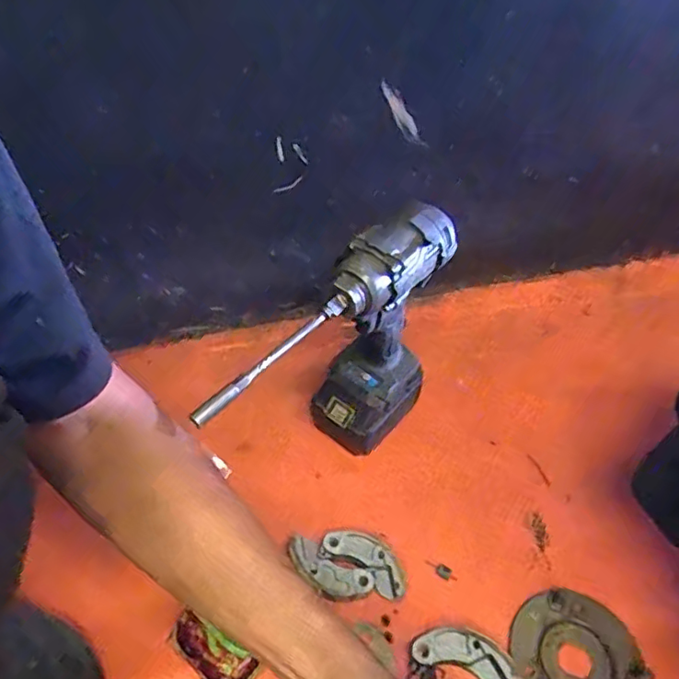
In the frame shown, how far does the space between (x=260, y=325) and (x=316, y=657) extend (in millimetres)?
454

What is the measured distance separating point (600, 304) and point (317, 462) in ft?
1.483

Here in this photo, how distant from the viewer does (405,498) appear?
0.582 m

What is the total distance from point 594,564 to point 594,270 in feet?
1.429

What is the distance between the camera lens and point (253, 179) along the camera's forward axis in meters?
0.558

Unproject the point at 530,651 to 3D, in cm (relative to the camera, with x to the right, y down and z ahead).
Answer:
(16.3, 26.7, 47.9)

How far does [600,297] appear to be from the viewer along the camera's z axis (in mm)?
768

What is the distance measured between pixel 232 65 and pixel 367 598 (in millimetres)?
479

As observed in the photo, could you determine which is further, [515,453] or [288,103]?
[515,453]

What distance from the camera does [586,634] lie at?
486mm

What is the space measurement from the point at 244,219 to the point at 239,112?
11.9 cm

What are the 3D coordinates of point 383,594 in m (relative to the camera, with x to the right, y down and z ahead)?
(0.039, 0.230, 0.505)

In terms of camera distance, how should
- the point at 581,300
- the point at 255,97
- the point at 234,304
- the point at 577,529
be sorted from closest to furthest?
the point at 255,97, the point at 577,529, the point at 234,304, the point at 581,300

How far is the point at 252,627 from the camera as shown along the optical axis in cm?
33.4

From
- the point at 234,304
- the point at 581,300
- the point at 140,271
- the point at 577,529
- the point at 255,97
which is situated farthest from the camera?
the point at 581,300

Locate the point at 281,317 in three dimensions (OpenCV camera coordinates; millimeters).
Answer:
(-75, -28, 729)

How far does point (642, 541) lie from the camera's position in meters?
0.558

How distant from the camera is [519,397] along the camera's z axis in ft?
2.231

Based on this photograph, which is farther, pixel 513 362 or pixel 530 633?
pixel 513 362

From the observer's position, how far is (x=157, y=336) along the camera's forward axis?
2.241 ft

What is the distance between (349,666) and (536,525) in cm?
30.3

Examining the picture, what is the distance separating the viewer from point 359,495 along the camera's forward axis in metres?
0.582

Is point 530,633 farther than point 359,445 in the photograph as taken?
No
